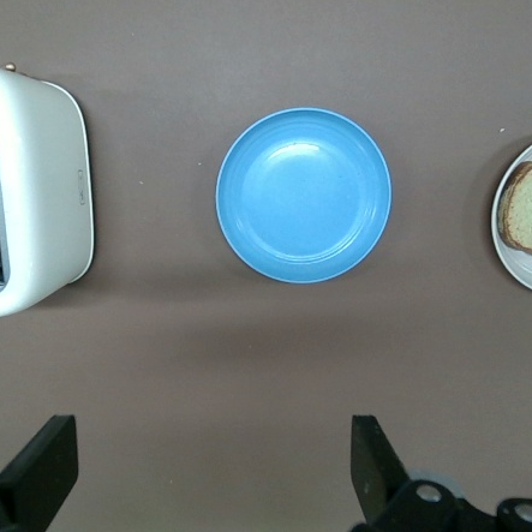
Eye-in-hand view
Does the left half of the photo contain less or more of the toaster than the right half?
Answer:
more
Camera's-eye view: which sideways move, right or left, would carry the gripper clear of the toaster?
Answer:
right
